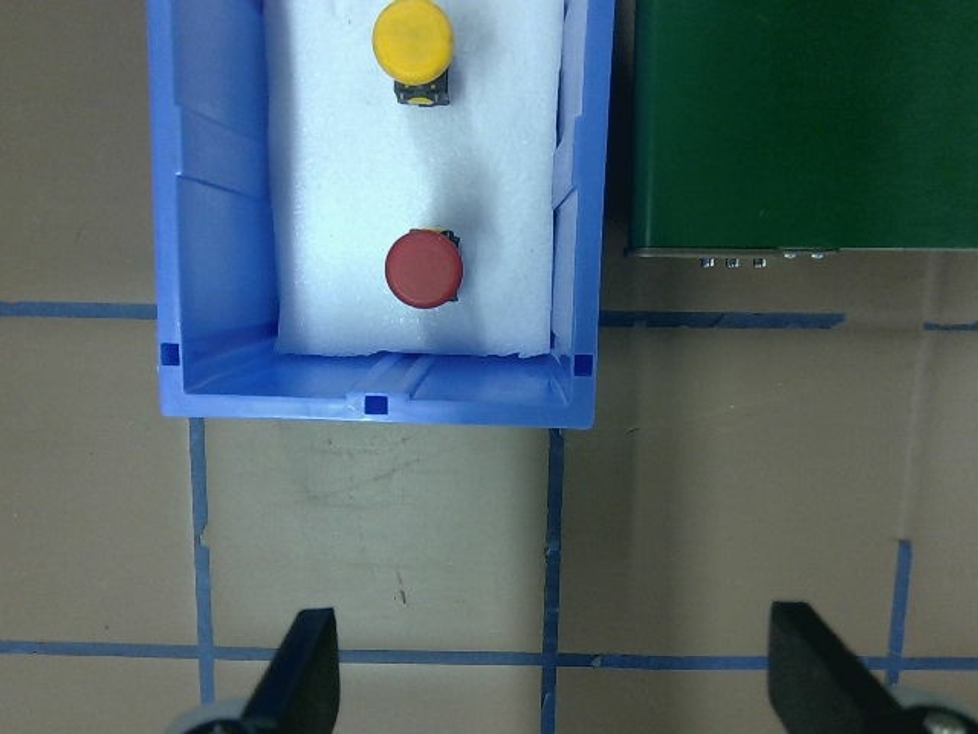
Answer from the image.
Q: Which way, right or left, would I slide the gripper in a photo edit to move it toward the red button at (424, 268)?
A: left
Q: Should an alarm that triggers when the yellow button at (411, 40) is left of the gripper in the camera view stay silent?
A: no
